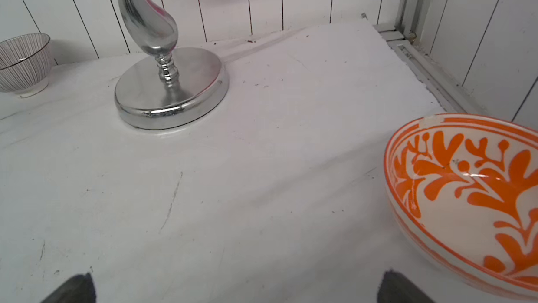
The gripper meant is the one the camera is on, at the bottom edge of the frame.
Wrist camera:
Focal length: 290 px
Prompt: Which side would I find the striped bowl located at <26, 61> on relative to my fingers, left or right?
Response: Left, I think.

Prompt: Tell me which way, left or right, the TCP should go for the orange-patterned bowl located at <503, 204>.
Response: Going by the photo, right.

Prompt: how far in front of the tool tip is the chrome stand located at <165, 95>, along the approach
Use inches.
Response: 10.6in in the pointing direction.

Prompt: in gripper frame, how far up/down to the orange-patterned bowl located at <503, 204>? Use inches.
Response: You'd move 1.9in down.

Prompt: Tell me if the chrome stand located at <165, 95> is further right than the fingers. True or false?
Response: false

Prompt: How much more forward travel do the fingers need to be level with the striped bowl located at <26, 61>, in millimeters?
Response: Roughly 320mm.

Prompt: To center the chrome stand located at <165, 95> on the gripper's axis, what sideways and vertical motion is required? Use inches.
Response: Go 3.4in left and 1.6in down.

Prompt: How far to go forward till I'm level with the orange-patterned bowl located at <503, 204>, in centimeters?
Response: Something like 9.7cm.

